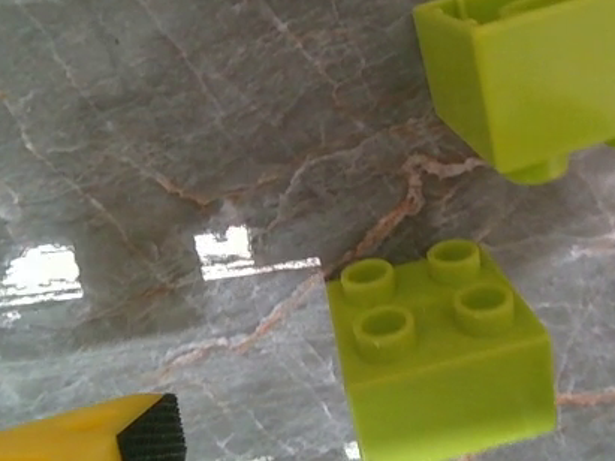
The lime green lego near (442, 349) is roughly 0.030 metres across.
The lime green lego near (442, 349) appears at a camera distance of 0.087 metres.
